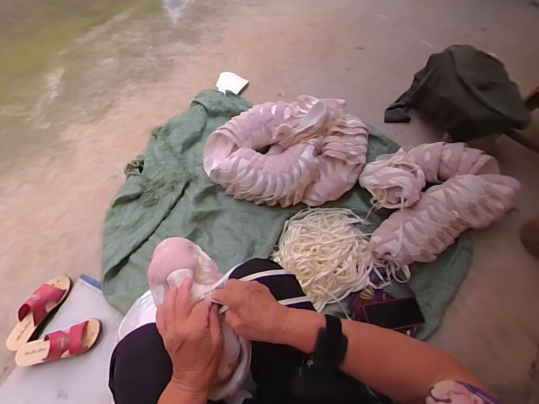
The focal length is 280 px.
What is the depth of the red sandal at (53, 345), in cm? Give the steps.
Opposite edges: (15, 360), (101, 330)
Physical size: about 26.7 cm
Size in the image = sqrt((101 - 15)^2 + (360 - 330)^2) = 91 px
Depth = focal length * physical size / size in the image = 280 * 26.7 / 91 = 82.2 cm
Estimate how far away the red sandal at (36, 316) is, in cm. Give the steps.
Opposite edges: (66, 275), (6, 346)
Physical size: about 28.9 cm
Size in the image = sqrt((66 - 6)^2 + (346 - 275)^2) = 93 px
Depth = focal length * physical size / size in the image = 280 * 28.9 / 93 = 87.0 cm
